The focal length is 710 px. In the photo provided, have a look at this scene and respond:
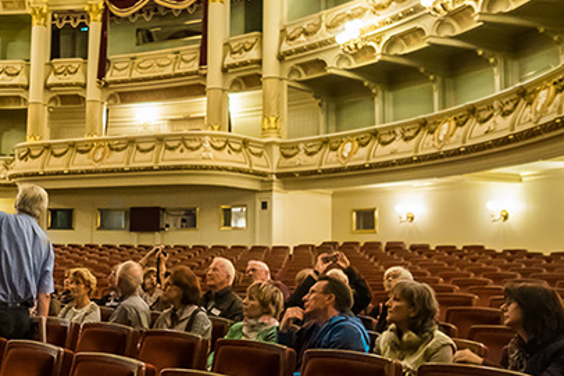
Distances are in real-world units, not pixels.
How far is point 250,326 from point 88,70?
15517 mm

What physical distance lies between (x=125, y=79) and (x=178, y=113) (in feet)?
5.46

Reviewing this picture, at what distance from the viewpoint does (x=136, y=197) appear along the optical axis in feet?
53.3

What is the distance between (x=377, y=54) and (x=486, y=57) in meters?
2.01

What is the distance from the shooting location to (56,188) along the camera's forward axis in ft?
52.6

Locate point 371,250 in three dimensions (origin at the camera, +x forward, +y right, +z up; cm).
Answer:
(1307, 147, -110)

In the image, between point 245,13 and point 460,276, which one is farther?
point 245,13

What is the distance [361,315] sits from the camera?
5.54 meters

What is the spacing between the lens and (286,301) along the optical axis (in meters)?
6.19

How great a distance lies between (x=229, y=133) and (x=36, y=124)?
5.84m

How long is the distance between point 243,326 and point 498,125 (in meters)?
8.45

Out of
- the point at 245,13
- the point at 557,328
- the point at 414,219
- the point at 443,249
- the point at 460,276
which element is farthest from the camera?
the point at 245,13

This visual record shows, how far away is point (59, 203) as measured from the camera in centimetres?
1661

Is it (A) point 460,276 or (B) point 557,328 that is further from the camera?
(A) point 460,276

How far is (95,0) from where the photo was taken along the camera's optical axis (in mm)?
18071

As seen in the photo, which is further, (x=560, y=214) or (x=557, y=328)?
(x=560, y=214)

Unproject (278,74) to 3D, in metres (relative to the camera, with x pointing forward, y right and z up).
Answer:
(16.86, -0.17, 2.65)

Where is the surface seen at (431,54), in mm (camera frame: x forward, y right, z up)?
(15317, 2860, 2684)

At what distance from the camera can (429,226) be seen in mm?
15114

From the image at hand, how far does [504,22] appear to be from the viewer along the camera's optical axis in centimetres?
1280

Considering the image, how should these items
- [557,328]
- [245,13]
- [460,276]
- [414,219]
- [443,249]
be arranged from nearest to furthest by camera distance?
1. [557,328]
2. [460,276]
3. [443,249]
4. [414,219]
5. [245,13]

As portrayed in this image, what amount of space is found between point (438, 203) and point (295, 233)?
2997 millimetres

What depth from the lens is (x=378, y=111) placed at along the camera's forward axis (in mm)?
17079
